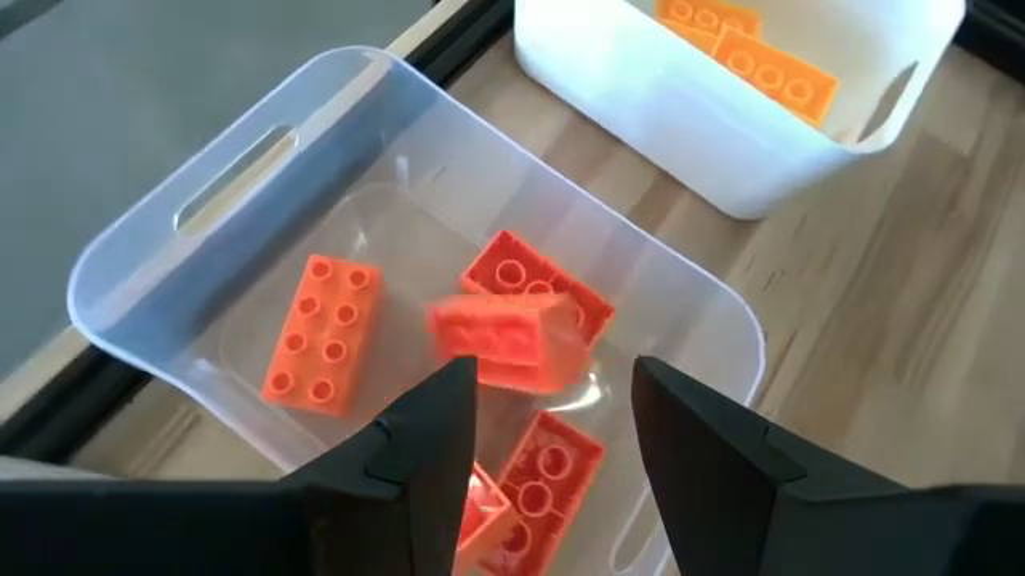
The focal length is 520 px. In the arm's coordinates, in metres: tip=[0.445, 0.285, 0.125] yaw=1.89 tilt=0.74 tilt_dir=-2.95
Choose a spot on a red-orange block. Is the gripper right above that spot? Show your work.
Red-orange block: at (550, 472)
Going straight down, the gripper lands at: (509, 445)
Gap right in the image ≈ 0.015 m
Gap up in the image ≈ -0.012 m
Image right, in the arm's axes = (cos(yaw), sin(yaw)) = (cos(1.89), sin(1.89)) = (-0.314, 0.949)
Image up, in the arm's axes = (-sin(yaw), cos(yaw)) = (-0.949, -0.314)
Move = gap right · image right + gap up · image up = 0.015 · (-0.314, 0.949) + (-0.012) · (-0.949, -0.314) = (0.007, 0.018) m
New position = tip + move = (0.445, 0.285) + (0.007, 0.018) = (0.452, 0.303) m
Distance to move = √(0.007² + 0.018²) = 0.019 m
Lined up (within 0.02 m)? 0.019 < 0.02, so yes
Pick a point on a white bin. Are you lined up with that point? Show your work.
White bin: at (721, 136)
Going straight down, the gripper lands at: (509, 445)
Gap right in the image ≈ 0.098 m
Gap up in the image ≈ 0.138 m
Image right, in the arm's axes = (cos(yaw), sin(yaw)) = (cos(1.89), sin(1.89)) = (-0.314, 0.949)
Image up, in the arm's axes = (-sin(yaw), cos(yaw)) = (-0.949, -0.314)
Move = gap right · image right + gap up · image up = 0.098 · (-0.314, 0.949) + 0.138 · (-0.949, -0.314) = (-0.162, 0.050) m
New position = tip + move = (0.445, 0.285) + (-0.162, 0.050) = (0.283, 0.335) m
Distance to move = √((-0.162)² + 0.050²) = 0.170 m
Lined up (within 0.02 m)? 0.170 ≥ 0.02, so no
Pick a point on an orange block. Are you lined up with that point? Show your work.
Orange block: at (311, 383)
Going straight down, the gripper lands at: (509, 445)
Gap right in the image ≈ -0.081 m
Gap up in the image ≈ 0.022 m
Image right, in the arm's axes = (cos(yaw), sin(yaw)) = (cos(1.89), sin(1.89)) = (-0.314, 0.949)
Image up, in the arm's axes = (-sin(yaw), cos(yaw)) = (-0.949, -0.314)
Move = gap right · image right + gap up · image up = -0.081 · (-0.314, 0.949) + 0.022 · (-0.949, -0.314) = (0.005, -0.084) m
New position = tip + move = (0.445, 0.285) + (0.005, -0.084) = (0.450, 0.201) m
Distance to move = √(0.005² + (-0.084)²) = 0.084 m
Lined up (within 0.02 m)? 0.084 ≥ 0.02, so no
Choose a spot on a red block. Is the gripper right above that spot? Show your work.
Red block: at (514, 330)
Going straight down, the gripper lands at: (509, 445)
Gap right in the image ≈ -0.001 m
Gap up in the image ≈ 0.037 m
Image right, in the arm's axes = (cos(yaw), sin(yaw)) = (cos(1.89), sin(1.89)) = (-0.314, 0.949)
Image up, in the arm's axes = (-sin(yaw), cos(yaw)) = (-0.949, -0.314)
Move = gap right · image right + gap up · image up = -0.001 · (-0.314, 0.949) + 0.037 · (-0.949, -0.314) = (-0.035, -0.013) m
New position = tip + move = (0.445, 0.285) + (-0.035, -0.013) = (0.410, 0.272) m
Distance to move = √((-0.035)² + (-0.013)²) = 0.037 m
Lined up (within 0.02 m)? 0.037 ≥ 0.02, so no
